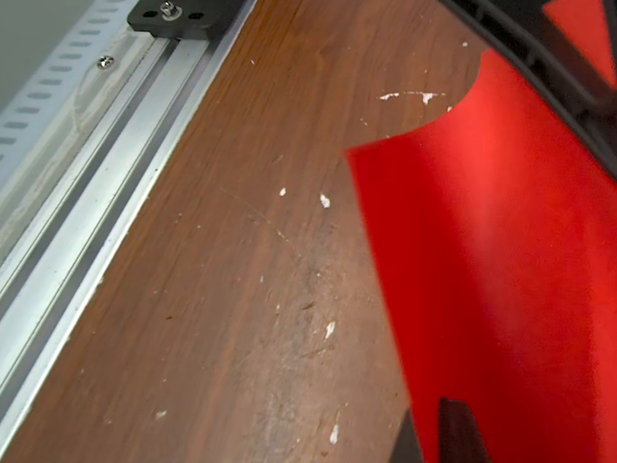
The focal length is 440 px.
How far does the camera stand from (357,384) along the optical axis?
181mm

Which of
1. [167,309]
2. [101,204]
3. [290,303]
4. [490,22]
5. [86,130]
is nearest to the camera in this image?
[490,22]

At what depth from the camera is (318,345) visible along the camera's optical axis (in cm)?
19.5

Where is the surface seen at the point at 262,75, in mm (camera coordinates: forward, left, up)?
(288, 27, 94)

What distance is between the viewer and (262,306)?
0.697 feet

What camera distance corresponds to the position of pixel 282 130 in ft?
0.851

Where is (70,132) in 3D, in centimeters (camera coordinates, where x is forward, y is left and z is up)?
(31.9, 14.5, 6.1)

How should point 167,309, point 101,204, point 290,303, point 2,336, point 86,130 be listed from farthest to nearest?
1. point 86,130
2. point 101,204
3. point 2,336
4. point 167,309
5. point 290,303

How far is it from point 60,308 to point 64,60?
0.196 metres

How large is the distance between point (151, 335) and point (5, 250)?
112 mm

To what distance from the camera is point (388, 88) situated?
9.76 inches

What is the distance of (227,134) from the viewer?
273 millimetres

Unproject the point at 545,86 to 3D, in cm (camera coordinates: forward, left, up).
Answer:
(7.7, -4.7, 2.7)

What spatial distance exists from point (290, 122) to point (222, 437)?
15.0cm

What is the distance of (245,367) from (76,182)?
6.35 inches

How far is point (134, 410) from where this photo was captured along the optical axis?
0.213 meters

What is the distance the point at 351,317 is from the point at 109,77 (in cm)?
24.7

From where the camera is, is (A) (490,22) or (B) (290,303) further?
(B) (290,303)

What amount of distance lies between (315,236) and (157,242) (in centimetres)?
8.5

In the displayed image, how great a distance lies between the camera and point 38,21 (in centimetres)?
40.1

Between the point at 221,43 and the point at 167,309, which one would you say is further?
the point at 221,43

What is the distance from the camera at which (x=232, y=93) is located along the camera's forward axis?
28.9cm

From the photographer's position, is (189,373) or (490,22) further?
(189,373)
